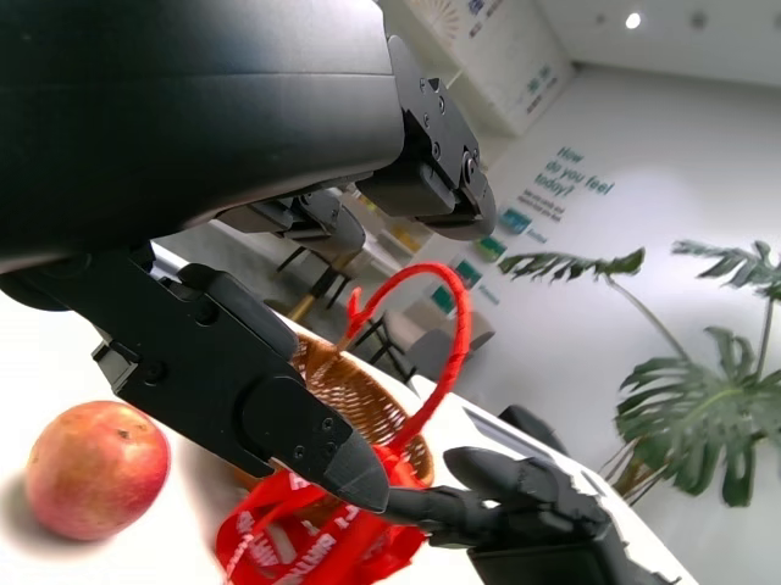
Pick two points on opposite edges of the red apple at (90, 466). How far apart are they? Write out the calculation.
Real span ~ 6.6 cm
Endpoints: (49, 425), (140, 516)
Apparent span = sqrt((140 - 49)**2 + (516 - 425)**2) = 129 px
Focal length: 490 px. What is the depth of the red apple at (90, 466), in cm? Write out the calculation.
Depth = focal length * real span / apparent span = 490 * 6.6 / 129 = 25.1 cm
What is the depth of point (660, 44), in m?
3.10
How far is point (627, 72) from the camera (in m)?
3.65
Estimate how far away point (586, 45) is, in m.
3.68
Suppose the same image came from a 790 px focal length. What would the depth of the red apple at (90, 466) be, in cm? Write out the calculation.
Depth = focal length * real span / apparent span = 790 * 6.6 / 129 = 40.4 cm
